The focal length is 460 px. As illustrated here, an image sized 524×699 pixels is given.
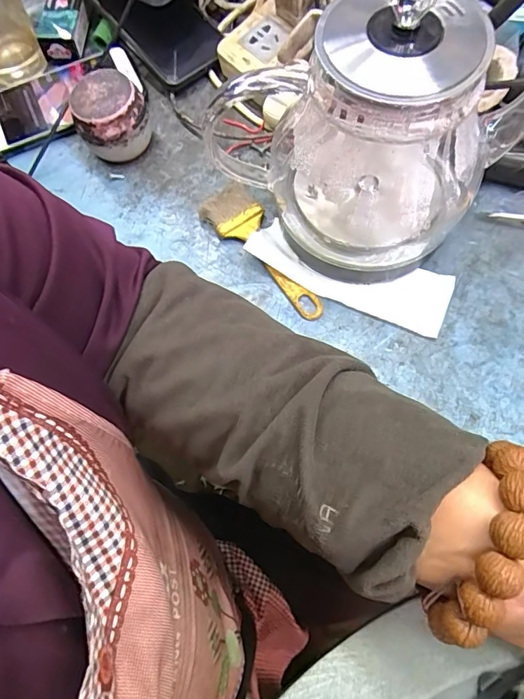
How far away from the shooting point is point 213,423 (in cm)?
25.1

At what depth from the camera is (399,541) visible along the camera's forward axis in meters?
0.199

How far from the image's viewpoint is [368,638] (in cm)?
27.4

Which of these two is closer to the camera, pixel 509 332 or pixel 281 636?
pixel 509 332

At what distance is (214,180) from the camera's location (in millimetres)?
411

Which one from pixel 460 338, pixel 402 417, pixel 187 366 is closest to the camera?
pixel 402 417

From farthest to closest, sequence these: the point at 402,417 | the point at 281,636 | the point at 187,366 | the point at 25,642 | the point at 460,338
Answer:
the point at 281,636, the point at 460,338, the point at 187,366, the point at 402,417, the point at 25,642

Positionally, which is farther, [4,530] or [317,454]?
[317,454]

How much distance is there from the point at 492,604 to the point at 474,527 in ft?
0.097

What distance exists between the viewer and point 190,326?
26.6 cm

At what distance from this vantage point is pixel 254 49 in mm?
413

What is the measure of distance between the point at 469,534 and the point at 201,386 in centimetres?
14.9

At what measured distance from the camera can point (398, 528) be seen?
0.636ft

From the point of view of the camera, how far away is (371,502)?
8.18 inches

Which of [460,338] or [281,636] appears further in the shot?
[281,636]

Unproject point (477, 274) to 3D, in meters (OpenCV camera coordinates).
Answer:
(0.174, -0.061, 0.369)

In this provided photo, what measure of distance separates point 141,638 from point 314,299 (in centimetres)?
25.0

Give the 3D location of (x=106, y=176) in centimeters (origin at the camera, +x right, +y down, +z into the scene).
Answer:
(-14.3, -15.9, 41.7)

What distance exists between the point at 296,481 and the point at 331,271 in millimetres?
194

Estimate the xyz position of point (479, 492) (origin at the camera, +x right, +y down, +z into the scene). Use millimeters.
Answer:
(99, 65, 209)

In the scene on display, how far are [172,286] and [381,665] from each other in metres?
0.256

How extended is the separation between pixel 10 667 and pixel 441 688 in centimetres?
22.8

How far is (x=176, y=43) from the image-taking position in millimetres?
478
